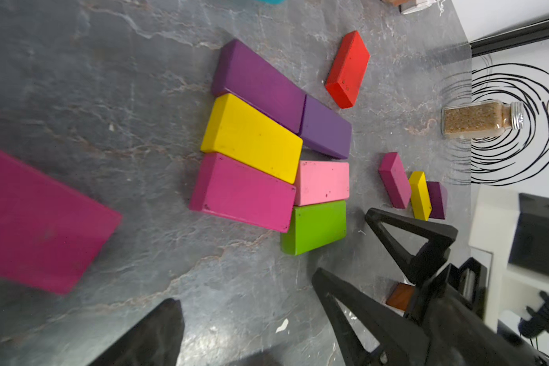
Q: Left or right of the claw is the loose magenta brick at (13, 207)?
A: Left.
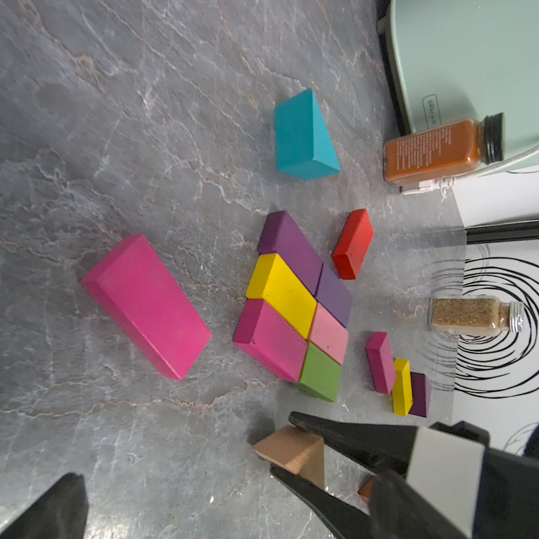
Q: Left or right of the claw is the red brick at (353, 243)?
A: Right.
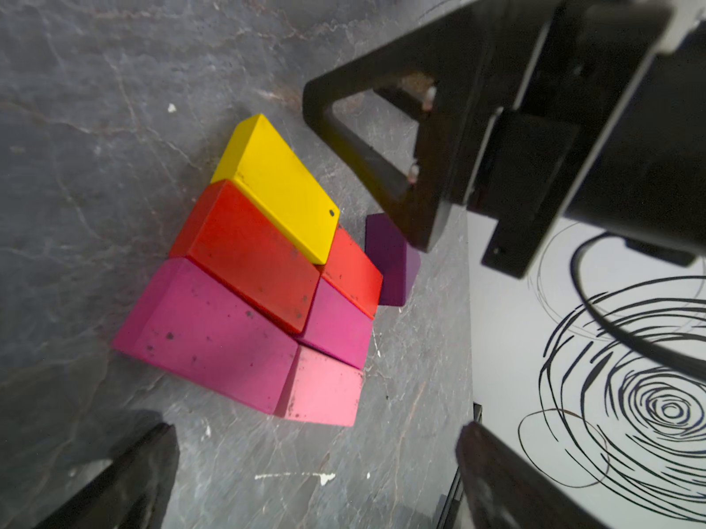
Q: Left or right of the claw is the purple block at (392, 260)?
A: Right.
